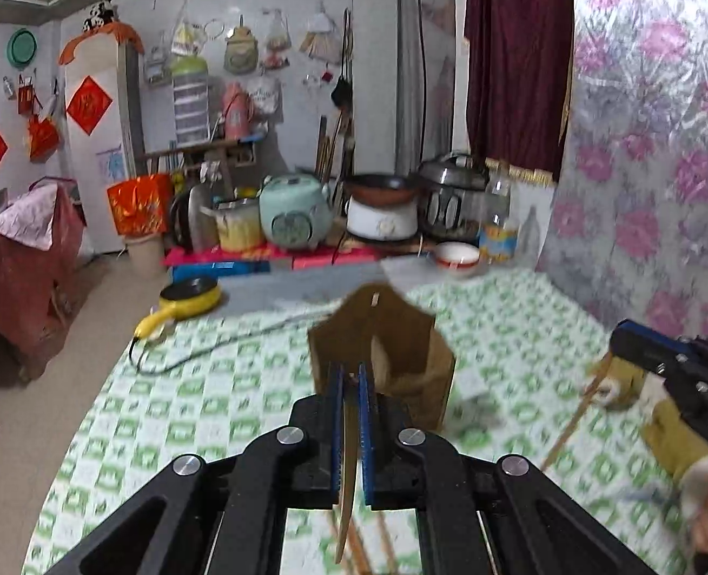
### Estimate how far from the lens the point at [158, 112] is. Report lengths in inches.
76.5 in

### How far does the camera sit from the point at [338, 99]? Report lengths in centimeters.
212.5 cm

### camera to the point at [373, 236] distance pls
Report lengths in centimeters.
98.0 cm

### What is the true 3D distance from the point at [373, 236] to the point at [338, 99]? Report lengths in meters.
1.669 m

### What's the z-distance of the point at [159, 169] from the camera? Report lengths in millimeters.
2012 mm

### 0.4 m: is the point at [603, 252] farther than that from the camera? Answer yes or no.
yes

